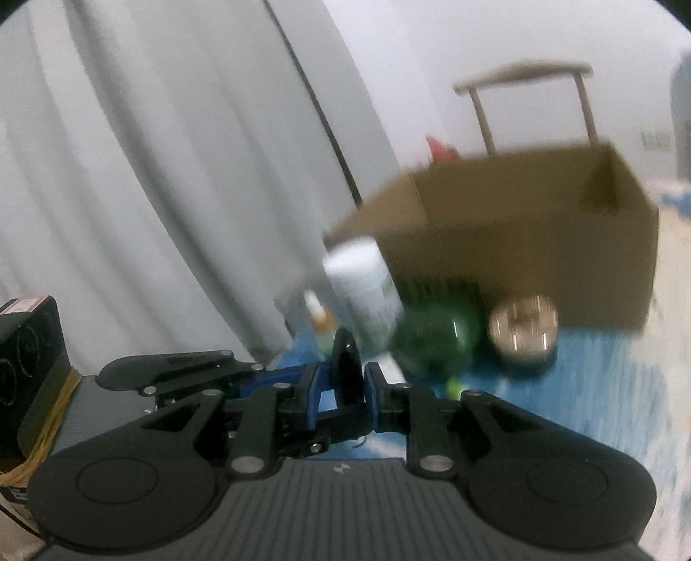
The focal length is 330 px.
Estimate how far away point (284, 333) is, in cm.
132.3
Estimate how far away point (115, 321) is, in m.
0.921
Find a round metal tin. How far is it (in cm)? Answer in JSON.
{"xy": [524, 332], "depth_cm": 21.4}
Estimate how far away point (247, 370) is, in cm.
18.4
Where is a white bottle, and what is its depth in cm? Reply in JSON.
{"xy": [362, 285], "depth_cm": 27.6}
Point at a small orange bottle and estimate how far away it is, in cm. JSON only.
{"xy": [322, 317], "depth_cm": 28.0}
